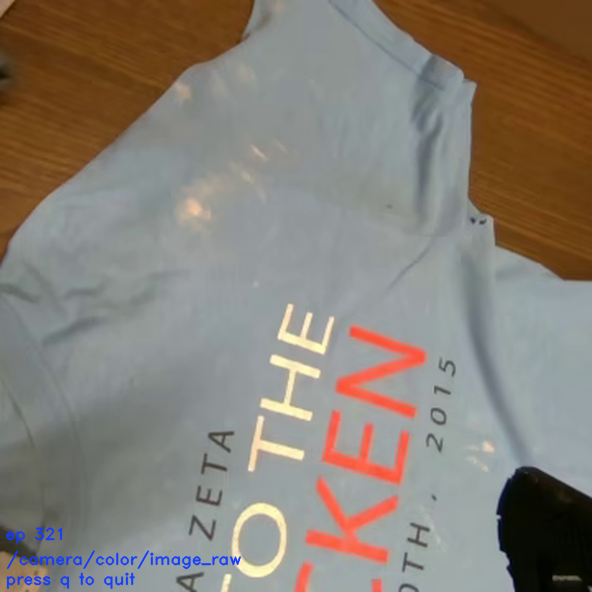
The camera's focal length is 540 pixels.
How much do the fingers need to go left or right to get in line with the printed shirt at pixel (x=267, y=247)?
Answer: Right 0.9 centimetres
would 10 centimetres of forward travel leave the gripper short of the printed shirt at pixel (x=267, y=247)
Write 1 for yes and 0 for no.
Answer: 1
